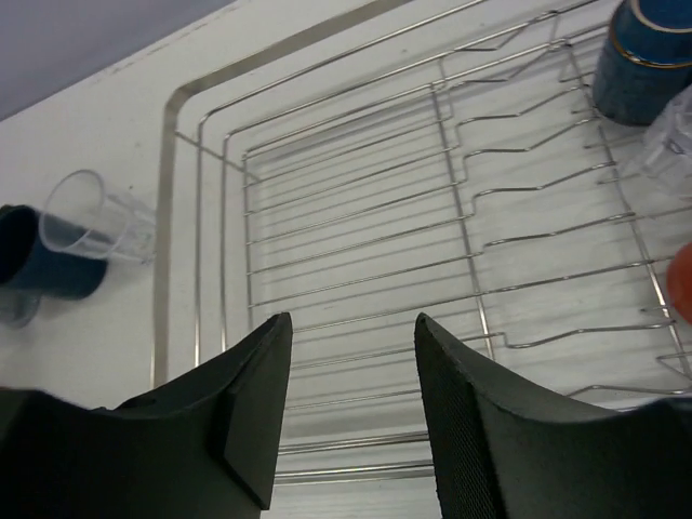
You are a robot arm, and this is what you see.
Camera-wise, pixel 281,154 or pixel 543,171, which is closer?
pixel 543,171

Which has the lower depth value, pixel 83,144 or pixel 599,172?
pixel 599,172

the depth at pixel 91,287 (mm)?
476

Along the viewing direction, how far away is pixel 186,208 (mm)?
465

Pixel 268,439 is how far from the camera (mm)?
110

